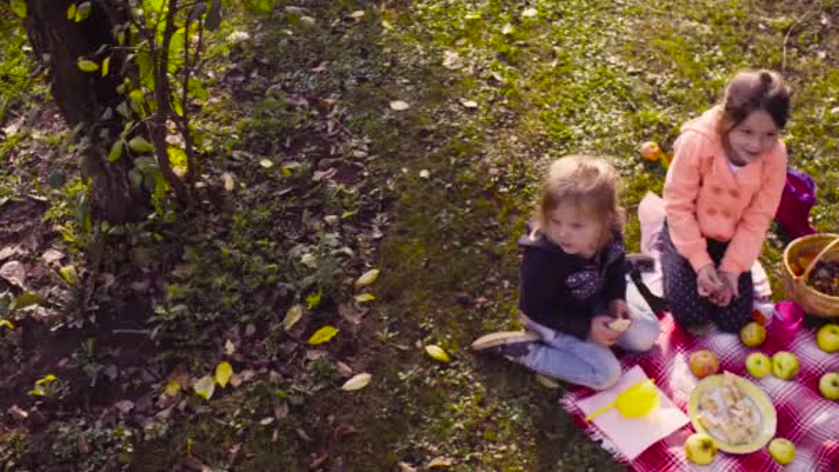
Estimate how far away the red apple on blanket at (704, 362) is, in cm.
395.5
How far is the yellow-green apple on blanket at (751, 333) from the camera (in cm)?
407.4
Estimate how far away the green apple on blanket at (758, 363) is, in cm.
394.7
